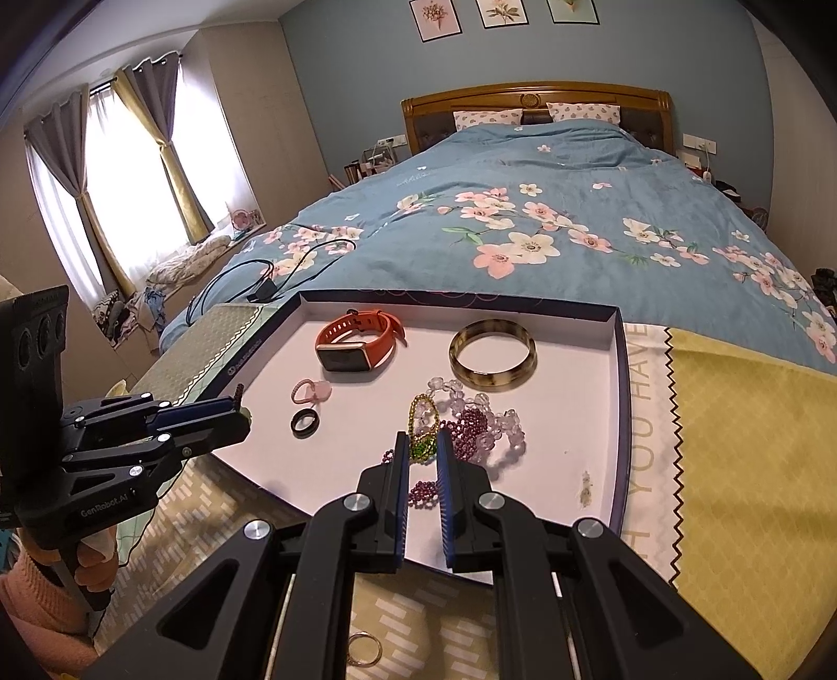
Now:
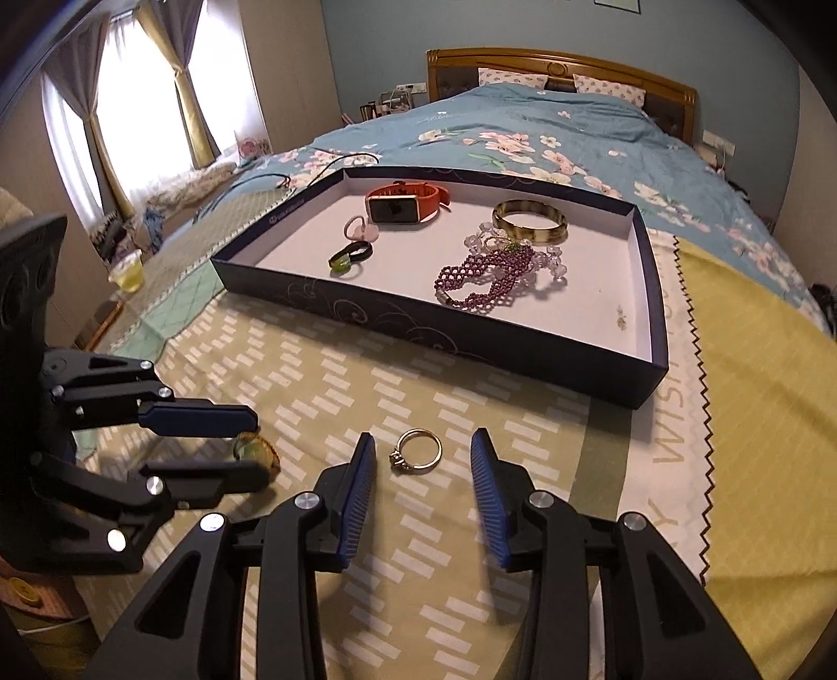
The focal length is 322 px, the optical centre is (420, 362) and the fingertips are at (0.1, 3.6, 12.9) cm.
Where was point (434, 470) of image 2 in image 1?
[376, 665]
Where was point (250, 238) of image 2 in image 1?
[211, 399]
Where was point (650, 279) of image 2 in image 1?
[623, 426]
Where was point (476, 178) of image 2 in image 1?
[432, 298]
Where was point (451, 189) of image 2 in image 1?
[405, 316]
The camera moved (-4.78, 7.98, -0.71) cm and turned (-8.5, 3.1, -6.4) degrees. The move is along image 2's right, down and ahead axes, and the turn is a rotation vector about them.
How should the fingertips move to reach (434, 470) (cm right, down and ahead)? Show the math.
Match in image 1: (376, 665)
Lens distortion: too large to triangulate
Estimated depth ≈ 12.5 cm
Right of the camera ≈ 0.6 cm
Down from the camera ≈ 4.4 cm
Offset = (right, down, depth) − fingertips = (0.6, 4.4, 12.5) − (0.1, 3.6, 12.9) = (0.5, 0.8, -0.4) cm
Between the fingers? yes
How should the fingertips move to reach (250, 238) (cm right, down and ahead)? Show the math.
Match in image 1: (211, 399)
Lens distortion: too large to triangulate
Estimated depth ≈ 23.4 cm
Right of the camera ≈ -14.5 cm
Down from the camera ≈ -10.6 cm
Offset = (right, down, depth) − fingertips = (-14.5, -10.6, 23.4) − (0.1, 3.6, 12.9) = (-14.6, -14.2, 10.5) cm
Between the fingers? no
